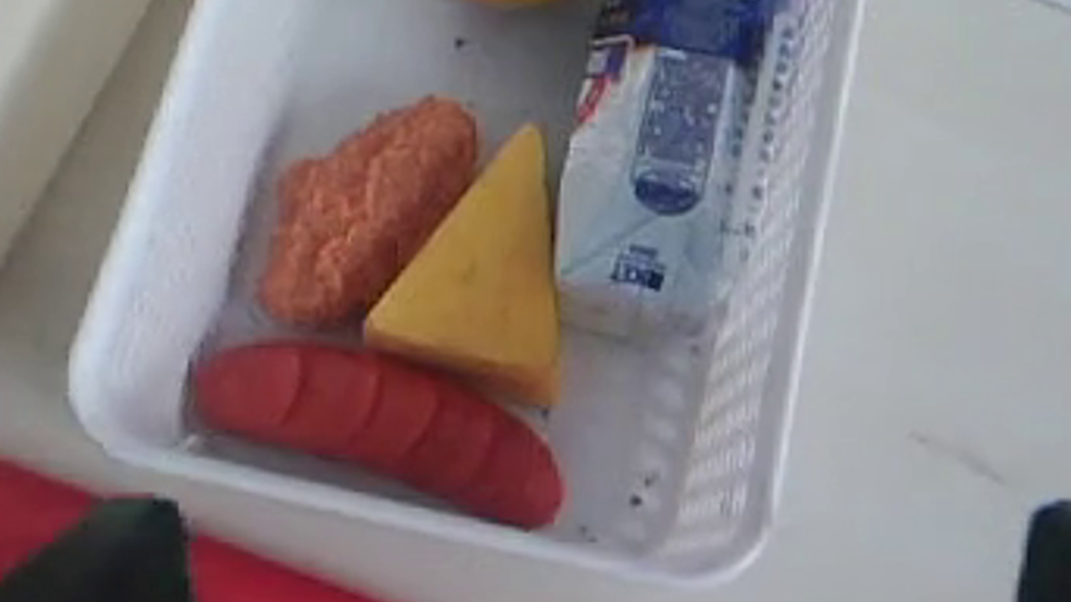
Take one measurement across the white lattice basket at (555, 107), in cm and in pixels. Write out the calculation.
True size ≈ 14.6 cm
Endpoints: (191, 19), (827, 173)
Apparent size = √((827 - 191)² + (173 - 19)²) = 654 px
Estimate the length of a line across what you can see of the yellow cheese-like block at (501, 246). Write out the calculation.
True size ≈ 6.3 cm
Endpoints: (457, 369), (541, 136)
Apparent size = √((541 - 457)² + (369 - 136)²) = 248 px
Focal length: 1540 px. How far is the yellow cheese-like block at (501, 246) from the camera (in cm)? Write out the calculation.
Depth = focal length · true size / apparent size = 1540 · 6.3 / 248 = 39.1 cm
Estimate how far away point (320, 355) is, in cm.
38.0
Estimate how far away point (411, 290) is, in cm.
37.9
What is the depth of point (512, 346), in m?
0.38
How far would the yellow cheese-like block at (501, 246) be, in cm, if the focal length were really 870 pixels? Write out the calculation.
Depth = focal length · true size / apparent size = 870 · 6.3 / 248 = 22.1 cm
